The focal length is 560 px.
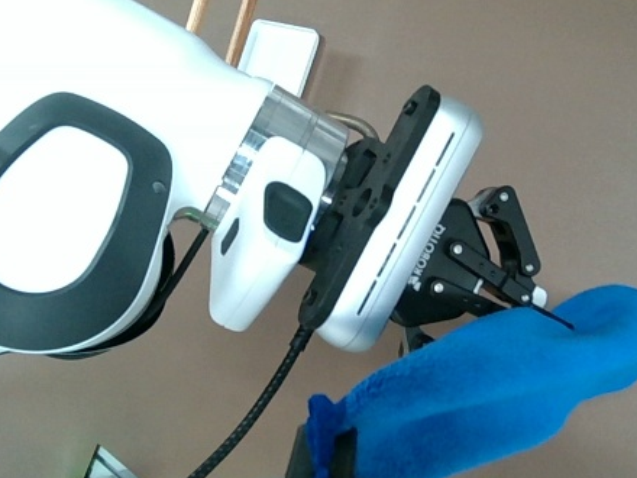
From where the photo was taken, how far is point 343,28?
27.06 inches

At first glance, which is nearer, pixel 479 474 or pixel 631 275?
pixel 631 275

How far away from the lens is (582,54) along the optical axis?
1.777 feet

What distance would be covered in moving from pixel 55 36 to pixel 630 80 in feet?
1.619

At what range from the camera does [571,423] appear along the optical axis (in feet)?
1.667

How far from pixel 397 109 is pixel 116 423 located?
0.578m

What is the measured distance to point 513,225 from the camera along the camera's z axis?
28.8 centimetres

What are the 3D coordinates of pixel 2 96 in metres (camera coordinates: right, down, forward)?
(-0.134, -0.060, 0.250)

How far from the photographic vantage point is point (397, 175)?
25.7cm

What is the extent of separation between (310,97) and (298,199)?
1.488 ft

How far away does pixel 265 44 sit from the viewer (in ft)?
2.425

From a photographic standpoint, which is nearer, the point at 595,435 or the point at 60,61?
the point at 60,61

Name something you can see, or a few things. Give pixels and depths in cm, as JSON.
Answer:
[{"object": "bunched towel", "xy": [507, 386], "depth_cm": 18.4}]

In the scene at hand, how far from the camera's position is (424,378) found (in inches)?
7.00

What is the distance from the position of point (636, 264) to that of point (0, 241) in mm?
497

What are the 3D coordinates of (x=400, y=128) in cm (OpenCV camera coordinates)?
(3.9, -5.3, 26.6)

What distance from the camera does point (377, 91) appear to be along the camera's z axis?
65.5 centimetres

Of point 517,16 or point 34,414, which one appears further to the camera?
point 34,414
